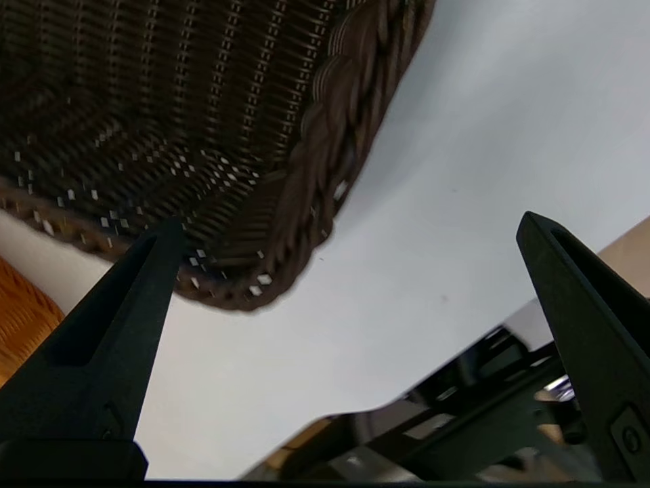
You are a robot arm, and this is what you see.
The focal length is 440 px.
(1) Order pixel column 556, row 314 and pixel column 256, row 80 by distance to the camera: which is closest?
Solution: Pixel column 556, row 314 is in front.
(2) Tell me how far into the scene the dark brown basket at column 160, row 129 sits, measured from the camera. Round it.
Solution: Maybe 0.27 m.
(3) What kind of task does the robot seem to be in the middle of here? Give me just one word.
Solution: Reaching
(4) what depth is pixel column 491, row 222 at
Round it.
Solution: About 0.27 m.
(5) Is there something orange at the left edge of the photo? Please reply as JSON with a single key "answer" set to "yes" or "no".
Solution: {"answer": "yes"}
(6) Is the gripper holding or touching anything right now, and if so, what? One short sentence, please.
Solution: The gripper's jaws are open and don't appear to be holding anything.
